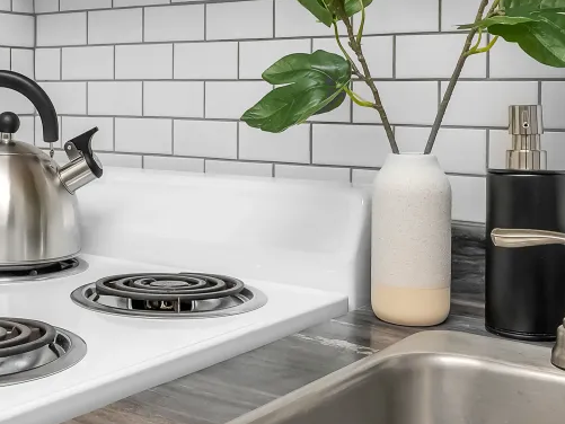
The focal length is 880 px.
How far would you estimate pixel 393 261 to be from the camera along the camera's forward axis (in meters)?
1.13

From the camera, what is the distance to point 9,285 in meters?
1.26

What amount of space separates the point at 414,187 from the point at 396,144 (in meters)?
0.10

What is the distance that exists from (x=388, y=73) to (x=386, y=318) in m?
0.40

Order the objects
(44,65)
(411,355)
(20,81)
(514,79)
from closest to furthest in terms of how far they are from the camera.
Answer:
(411,355) → (514,79) → (20,81) → (44,65)

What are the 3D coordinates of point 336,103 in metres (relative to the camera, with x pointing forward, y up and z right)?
(1.18, 0.14, 0.07)

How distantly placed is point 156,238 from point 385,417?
1.97 feet

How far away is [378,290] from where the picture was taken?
115cm

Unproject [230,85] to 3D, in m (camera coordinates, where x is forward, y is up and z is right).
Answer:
(1.51, 0.21, -0.09)

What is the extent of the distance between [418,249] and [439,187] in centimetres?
8

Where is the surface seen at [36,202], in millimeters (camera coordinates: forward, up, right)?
(1314, 14, -371)

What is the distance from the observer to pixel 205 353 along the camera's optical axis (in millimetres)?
943

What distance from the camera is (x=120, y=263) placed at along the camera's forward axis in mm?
1456

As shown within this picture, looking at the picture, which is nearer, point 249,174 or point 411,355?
point 411,355

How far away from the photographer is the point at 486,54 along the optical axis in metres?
1.26

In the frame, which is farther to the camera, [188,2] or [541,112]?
[188,2]

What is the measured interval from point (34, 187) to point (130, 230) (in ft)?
0.68

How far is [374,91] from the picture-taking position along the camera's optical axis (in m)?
1.17

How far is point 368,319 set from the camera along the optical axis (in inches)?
46.3

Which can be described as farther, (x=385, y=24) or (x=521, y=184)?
(x=385, y=24)

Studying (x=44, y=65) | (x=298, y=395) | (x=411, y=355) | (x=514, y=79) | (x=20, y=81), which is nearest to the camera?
(x=298, y=395)

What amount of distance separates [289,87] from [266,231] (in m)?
0.26

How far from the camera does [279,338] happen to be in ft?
3.50
